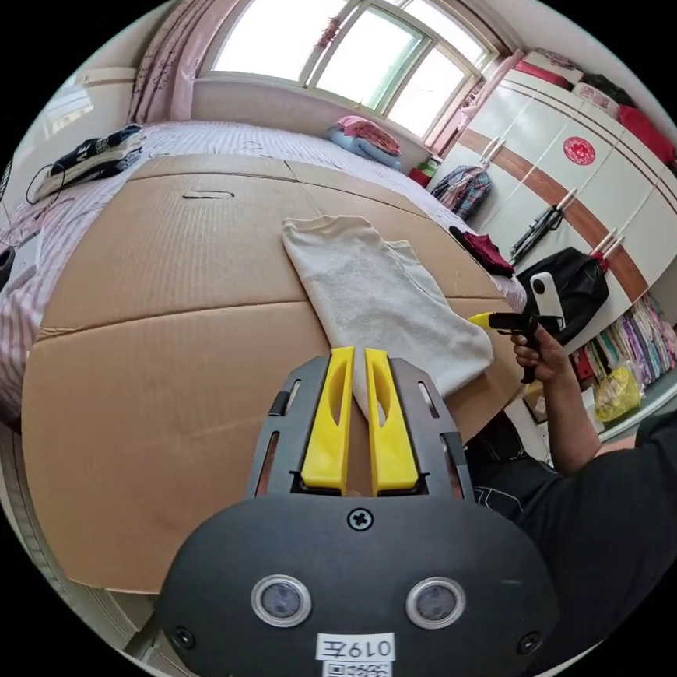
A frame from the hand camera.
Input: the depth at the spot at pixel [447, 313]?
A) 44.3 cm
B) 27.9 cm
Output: A) 44.3 cm
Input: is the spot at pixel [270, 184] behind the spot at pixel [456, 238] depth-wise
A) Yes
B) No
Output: B) No
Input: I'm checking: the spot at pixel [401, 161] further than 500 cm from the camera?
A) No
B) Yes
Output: A) No
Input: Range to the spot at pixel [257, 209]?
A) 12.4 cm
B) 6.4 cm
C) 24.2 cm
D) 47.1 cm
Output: D) 47.1 cm
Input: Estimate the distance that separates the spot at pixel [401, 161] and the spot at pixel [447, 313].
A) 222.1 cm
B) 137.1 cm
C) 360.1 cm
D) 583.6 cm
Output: C) 360.1 cm
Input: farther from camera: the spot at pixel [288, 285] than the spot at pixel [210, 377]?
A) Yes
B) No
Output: A) Yes
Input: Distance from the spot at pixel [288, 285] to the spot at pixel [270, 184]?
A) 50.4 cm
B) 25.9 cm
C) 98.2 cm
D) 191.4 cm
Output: A) 50.4 cm
